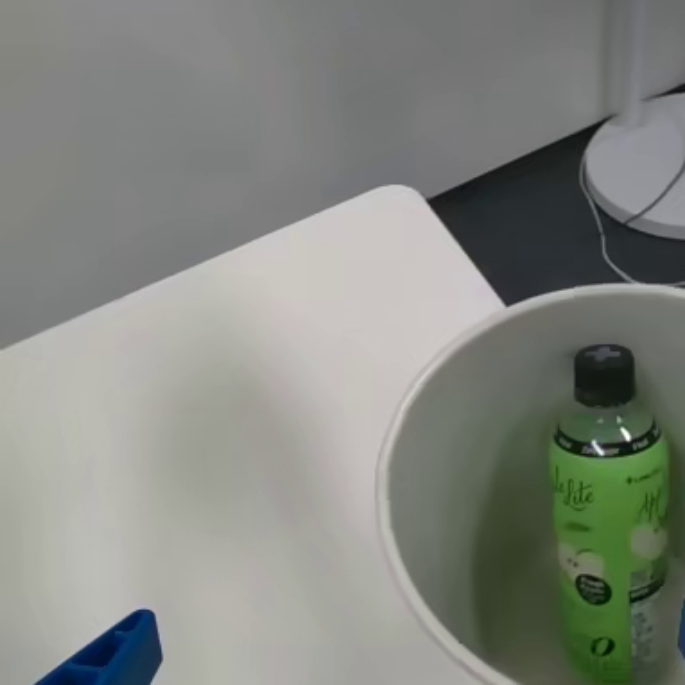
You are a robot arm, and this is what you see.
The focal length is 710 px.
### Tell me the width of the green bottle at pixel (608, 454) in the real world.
About 58 millimeters.

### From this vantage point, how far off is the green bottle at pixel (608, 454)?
Depth: 355 millimeters.

